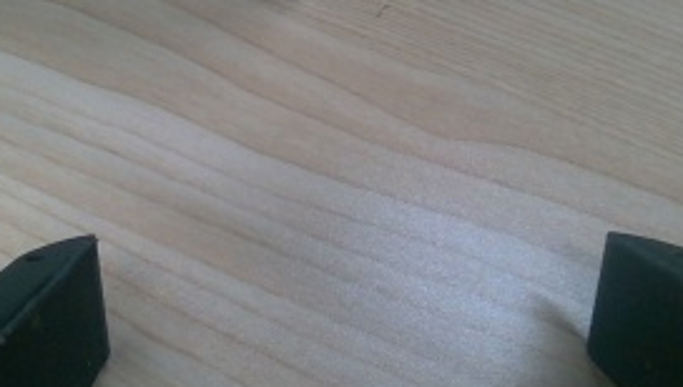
If I'm looking through this camera, how far away is pixel (636,363)? Answer in cm. Round it. Write numbers in words.
seven centimetres
checking depth order, pixel (362,292) or pixel (335,8) nearer the camera?
pixel (362,292)
Hey, which is nearer the camera, pixel (310,1) or pixel (129,287)?
pixel (129,287)
What distance separates pixel (96,144) from the camera? Answer in cm. Round it. Write numbers in words.
ten centimetres
Check: pixel (503,76) nearer than 30 centimetres to camera? (Y/N)
Y
If you stretched a string from pixel (636,363) straight to pixel (503,76), how long would it be? Answer in cm. Round it. Write numbers in words.
seven centimetres
